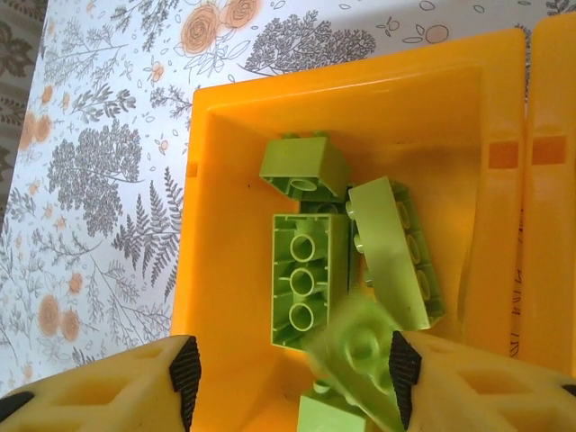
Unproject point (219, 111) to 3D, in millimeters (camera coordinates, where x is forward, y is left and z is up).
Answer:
(145, 30, 43)

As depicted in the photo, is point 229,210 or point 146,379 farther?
point 229,210

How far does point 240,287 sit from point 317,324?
40 millimetres

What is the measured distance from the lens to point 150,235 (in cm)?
27.7

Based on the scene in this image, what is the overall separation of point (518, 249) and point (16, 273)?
1.566 feet

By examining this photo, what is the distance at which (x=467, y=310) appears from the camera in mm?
92

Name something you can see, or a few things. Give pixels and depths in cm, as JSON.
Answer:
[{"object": "blurred lime brick", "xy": [355, 346], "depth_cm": 13.4}]

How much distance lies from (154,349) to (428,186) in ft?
0.461

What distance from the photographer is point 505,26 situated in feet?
0.534

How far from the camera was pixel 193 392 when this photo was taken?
9.2 centimetres

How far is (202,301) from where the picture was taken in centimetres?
14.7

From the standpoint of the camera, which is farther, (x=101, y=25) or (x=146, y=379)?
(x=101, y=25)

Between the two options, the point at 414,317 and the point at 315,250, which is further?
the point at 315,250

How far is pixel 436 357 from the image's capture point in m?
0.073

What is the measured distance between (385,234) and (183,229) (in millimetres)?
85

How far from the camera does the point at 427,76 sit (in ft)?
0.338

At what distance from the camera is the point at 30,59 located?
1.524 ft

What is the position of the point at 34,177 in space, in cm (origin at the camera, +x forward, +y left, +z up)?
(38.9, 28.7, 4.3)
